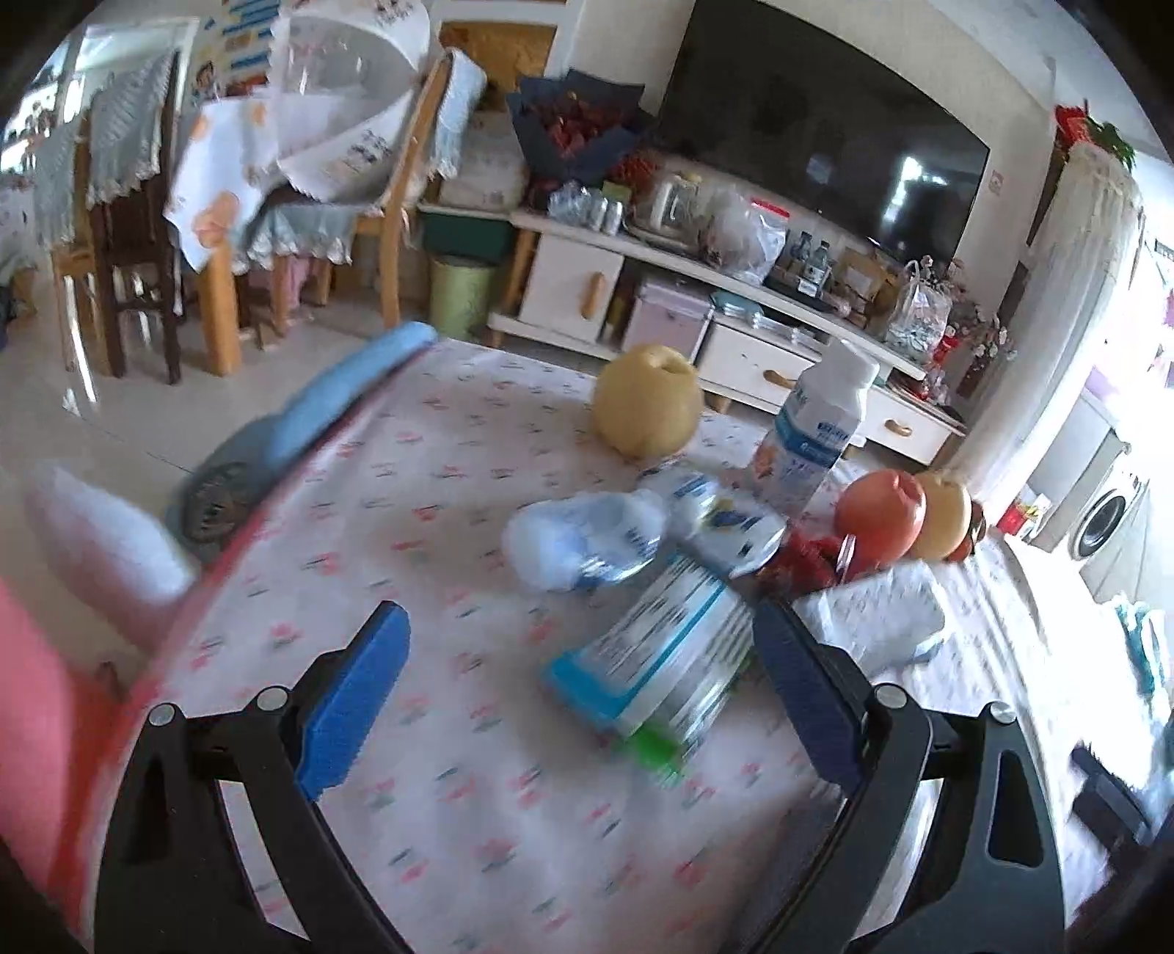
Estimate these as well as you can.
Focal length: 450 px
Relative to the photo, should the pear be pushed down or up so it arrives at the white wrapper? down
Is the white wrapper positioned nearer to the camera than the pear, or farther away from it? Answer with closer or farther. closer
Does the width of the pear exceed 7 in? no
